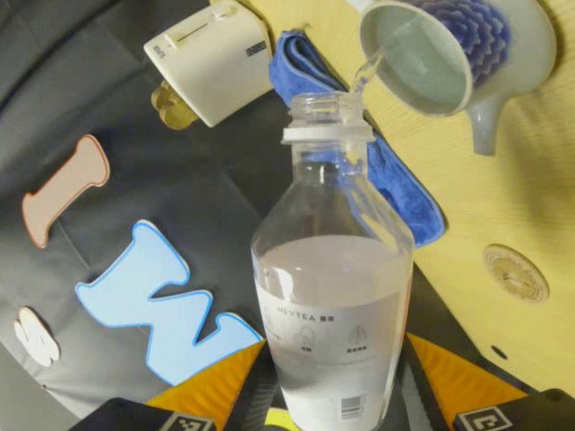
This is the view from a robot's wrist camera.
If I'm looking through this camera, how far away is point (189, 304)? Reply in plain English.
It's about 22.5 inches away.
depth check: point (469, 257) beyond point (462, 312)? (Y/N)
N
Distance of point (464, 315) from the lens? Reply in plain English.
It's 20.8 inches away.
